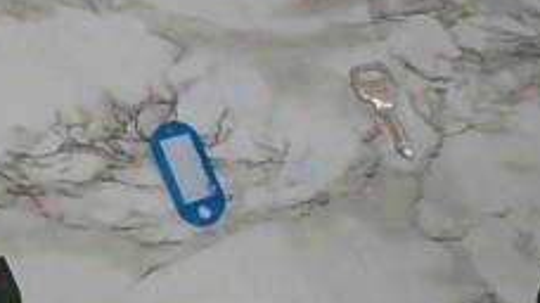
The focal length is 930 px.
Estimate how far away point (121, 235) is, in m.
0.379
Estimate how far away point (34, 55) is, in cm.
39.6
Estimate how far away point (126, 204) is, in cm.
38.5
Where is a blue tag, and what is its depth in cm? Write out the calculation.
Location: (181, 155)
Endpoints: (168, 123), (210, 224)
Size in pixels = √((210 − 168)² + (224 − 123)²) = 109 px
True size ≈ 4.8 cm
Distance from the camera = focal length × true size ÷ size in pixels = 930 × 4.8 ÷ 109 = 41.0 cm
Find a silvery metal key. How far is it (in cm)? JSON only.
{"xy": [375, 88], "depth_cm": 46.7}
